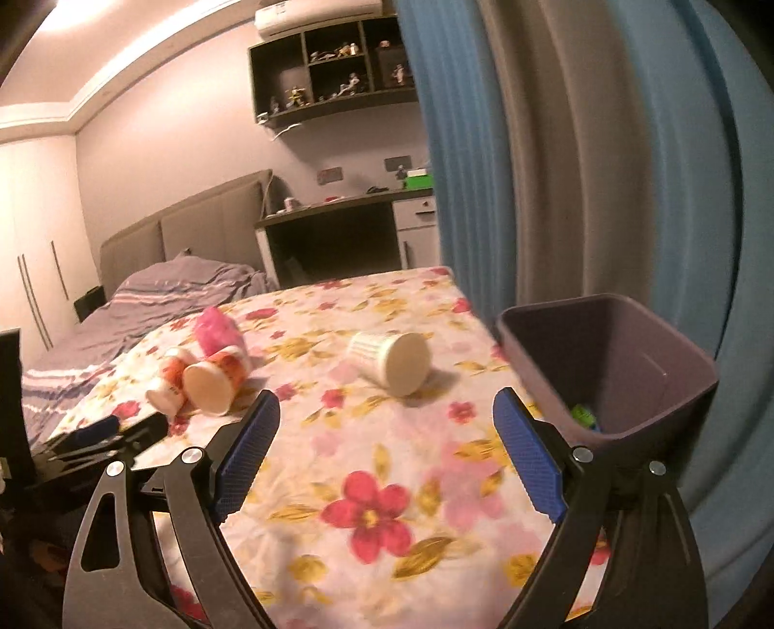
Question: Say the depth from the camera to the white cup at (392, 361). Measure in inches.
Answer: 11.6 in.

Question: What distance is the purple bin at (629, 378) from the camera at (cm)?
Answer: 33.0 cm.

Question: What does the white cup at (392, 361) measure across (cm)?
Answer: 6.1 cm.

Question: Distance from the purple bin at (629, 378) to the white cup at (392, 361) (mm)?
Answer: 364 mm.

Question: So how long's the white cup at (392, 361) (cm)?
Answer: 9.1 cm.

